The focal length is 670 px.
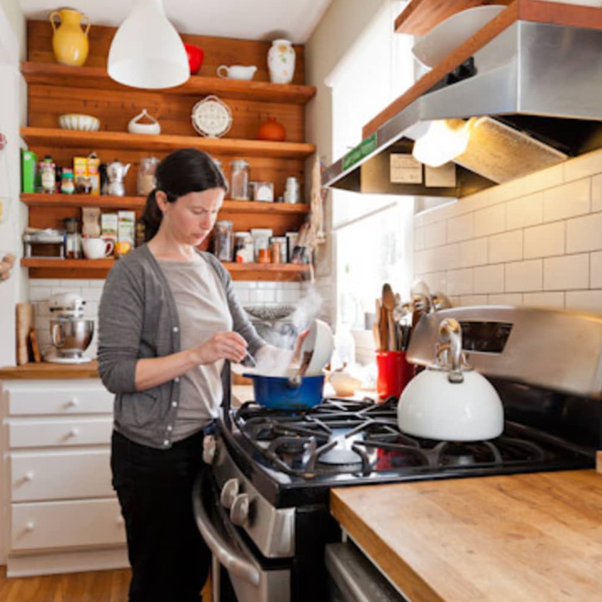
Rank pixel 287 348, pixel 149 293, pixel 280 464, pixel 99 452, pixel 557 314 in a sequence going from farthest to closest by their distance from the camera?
1. pixel 99 452
2. pixel 287 348
3. pixel 149 293
4. pixel 557 314
5. pixel 280 464

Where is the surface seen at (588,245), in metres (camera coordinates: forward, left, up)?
(1.37, -0.59, 0.11)

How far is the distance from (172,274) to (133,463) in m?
0.46

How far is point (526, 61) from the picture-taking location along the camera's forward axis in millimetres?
1149

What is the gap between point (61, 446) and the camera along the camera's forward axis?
9.53 ft

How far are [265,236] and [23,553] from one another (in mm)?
1949

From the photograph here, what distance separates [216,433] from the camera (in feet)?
5.05

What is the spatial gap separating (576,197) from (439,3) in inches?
26.2

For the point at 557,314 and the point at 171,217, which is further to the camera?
the point at 171,217

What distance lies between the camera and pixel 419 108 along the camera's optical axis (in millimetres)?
1233

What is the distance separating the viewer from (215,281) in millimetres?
1778

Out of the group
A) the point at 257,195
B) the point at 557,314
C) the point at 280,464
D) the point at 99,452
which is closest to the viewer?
the point at 280,464

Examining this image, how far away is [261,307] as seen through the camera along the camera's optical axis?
3624 millimetres

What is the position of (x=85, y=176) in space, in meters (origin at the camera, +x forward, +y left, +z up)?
(3.43, 1.09, 0.63)

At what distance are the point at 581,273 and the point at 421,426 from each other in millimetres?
485

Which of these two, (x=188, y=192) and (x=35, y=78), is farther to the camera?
(x=35, y=78)

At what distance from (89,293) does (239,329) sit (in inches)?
76.0

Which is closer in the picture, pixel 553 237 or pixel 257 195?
pixel 553 237

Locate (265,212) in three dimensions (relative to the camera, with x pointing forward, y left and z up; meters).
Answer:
(3.77, 0.20, 0.49)

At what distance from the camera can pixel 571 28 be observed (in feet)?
3.84

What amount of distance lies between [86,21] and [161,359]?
103 inches

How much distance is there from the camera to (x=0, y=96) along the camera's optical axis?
126 inches

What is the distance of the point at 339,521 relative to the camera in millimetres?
939
